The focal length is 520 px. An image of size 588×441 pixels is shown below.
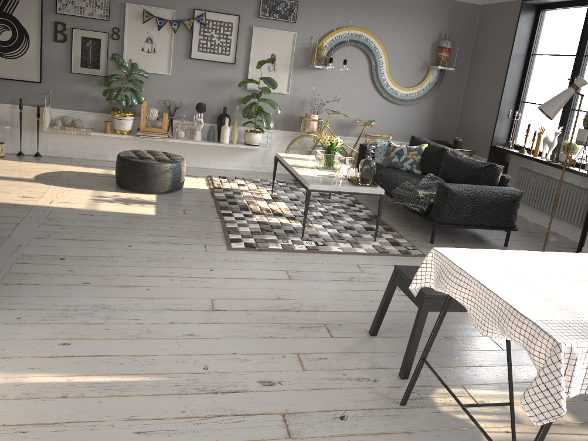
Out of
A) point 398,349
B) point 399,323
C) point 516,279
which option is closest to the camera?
point 516,279

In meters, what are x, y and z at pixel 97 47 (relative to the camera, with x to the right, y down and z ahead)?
(-2.38, -2.09, 6.15)

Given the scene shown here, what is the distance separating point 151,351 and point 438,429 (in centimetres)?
142

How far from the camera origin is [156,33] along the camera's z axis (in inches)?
246

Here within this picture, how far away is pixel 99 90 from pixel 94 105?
0.66ft

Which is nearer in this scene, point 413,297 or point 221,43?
point 413,297

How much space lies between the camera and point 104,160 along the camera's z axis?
259 inches

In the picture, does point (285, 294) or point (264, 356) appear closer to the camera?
point (264, 356)

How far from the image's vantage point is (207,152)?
6885mm

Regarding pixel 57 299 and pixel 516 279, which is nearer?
pixel 516 279

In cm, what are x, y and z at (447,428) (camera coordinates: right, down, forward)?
(69, 93, 241)

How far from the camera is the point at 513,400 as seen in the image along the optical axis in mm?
2199

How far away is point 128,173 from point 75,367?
3130 millimetres

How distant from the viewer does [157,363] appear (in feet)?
8.49

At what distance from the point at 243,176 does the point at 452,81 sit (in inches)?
131

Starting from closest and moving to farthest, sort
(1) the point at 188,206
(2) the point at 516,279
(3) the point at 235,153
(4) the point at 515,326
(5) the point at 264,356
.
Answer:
(4) the point at 515,326 → (2) the point at 516,279 → (5) the point at 264,356 → (1) the point at 188,206 → (3) the point at 235,153

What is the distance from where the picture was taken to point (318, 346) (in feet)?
9.63

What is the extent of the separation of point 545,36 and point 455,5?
1290 millimetres

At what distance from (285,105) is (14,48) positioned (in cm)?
334

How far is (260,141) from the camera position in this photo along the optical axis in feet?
22.2

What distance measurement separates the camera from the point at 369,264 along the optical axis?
4247 millimetres

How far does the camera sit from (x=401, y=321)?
3368mm

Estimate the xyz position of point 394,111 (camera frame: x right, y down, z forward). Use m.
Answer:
(1.43, -1.56, 7.31)
